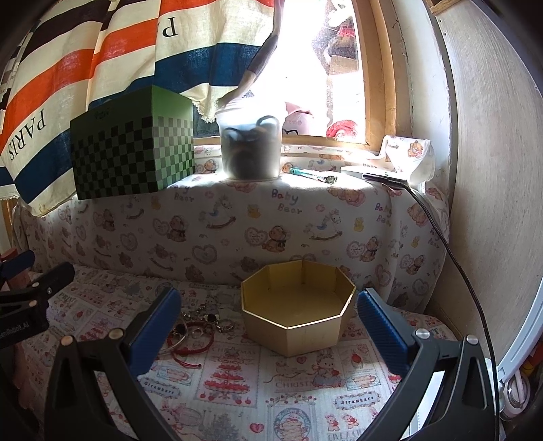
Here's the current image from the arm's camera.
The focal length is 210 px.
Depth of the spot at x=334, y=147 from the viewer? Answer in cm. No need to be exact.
approx. 33 centimetres

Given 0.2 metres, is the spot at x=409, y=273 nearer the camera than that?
no

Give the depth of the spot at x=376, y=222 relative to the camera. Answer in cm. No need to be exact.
approx. 25 centimetres

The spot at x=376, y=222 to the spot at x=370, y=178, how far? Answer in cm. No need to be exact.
approx. 6 centimetres

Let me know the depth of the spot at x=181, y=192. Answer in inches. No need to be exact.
approx. 9 inches

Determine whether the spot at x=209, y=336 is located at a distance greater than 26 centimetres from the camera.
no

